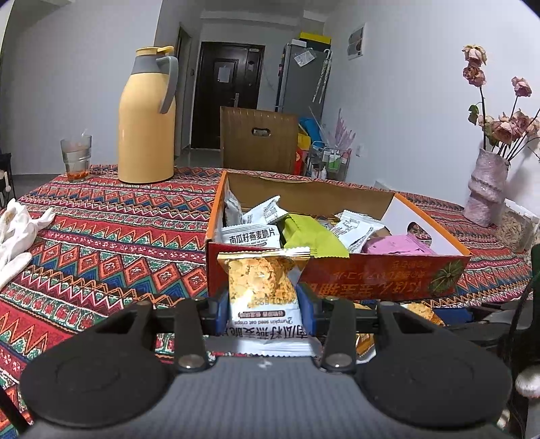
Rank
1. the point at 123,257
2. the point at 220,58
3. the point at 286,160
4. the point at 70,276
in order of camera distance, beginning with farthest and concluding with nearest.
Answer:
the point at 220,58, the point at 286,160, the point at 123,257, the point at 70,276

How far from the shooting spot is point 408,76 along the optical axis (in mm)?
1160

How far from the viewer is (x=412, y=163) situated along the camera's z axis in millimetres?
1205

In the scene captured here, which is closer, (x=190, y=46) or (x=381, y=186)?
(x=381, y=186)

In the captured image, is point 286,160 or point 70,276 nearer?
point 70,276

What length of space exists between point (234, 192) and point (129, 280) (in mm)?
234

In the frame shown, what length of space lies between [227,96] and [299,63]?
2082 millimetres

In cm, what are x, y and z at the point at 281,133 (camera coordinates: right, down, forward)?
(7.7, -45.1, 118.3)

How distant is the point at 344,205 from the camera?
45.1cm

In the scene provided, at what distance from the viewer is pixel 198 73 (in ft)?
13.050

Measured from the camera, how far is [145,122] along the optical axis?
0.454m

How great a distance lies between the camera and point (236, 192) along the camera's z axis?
423 mm

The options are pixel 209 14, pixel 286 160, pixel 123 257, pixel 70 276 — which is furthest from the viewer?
pixel 209 14

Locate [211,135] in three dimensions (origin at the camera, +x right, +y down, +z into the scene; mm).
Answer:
(-1054, -1718, 4543)

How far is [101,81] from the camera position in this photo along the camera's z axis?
6.564ft

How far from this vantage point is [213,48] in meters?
3.765

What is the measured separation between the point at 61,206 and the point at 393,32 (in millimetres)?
2032

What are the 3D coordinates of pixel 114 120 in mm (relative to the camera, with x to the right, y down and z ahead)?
(-1670, -1167, 2245)

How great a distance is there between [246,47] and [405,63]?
3720mm

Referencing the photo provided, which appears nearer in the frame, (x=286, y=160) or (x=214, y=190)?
(x=214, y=190)

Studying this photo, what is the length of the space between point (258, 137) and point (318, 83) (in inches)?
84.49

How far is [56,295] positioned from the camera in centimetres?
19.2

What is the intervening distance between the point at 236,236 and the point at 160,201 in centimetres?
24.6
